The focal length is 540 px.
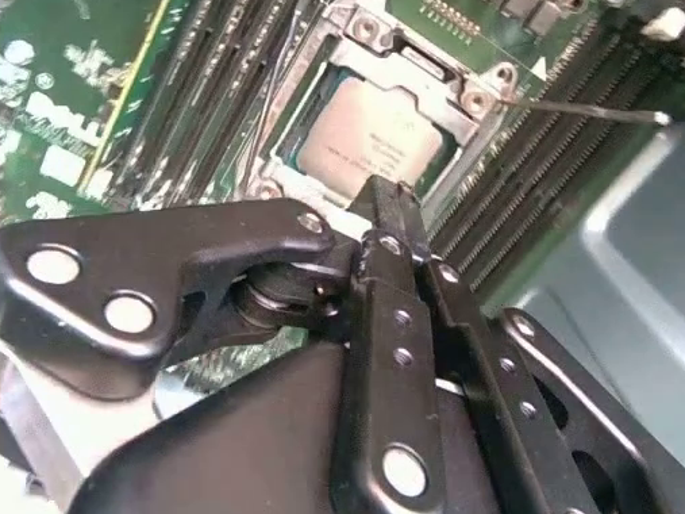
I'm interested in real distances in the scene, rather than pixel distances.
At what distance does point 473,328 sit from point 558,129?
0.127m

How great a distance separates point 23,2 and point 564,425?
205 mm

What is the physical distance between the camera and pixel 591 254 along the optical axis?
0.680ft

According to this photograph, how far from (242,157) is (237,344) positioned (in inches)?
4.40

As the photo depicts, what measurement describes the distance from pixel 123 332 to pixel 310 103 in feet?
0.460

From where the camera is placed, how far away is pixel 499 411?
8.2 cm

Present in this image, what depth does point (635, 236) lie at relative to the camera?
0.642 feet

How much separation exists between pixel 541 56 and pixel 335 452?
0.170m

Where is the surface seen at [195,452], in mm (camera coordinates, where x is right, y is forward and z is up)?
(-16, 60, -22)

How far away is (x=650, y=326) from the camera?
0.168 metres

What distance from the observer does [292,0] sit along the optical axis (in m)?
0.176

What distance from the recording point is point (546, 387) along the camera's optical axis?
107 mm

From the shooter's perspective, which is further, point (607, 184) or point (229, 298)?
point (607, 184)

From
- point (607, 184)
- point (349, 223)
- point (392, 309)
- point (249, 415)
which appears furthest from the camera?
point (607, 184)

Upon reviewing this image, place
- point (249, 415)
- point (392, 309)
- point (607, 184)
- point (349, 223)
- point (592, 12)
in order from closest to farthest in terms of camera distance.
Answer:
point (249, 415) → point (392, 309) → point (349, 223) → point (592, 12) → point (607, 184)

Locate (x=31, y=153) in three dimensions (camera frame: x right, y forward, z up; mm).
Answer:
(-119, 203, 40)

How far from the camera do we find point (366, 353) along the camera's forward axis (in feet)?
0.263

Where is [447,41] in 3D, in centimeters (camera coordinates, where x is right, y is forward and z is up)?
(3.7, 18.4, 7.6)

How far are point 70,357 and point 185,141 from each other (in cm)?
14.6

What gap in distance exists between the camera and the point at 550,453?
0.255 feet

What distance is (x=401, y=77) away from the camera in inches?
7.22

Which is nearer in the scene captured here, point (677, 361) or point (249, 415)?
point (249, 415)

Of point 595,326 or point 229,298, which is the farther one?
point 595,326
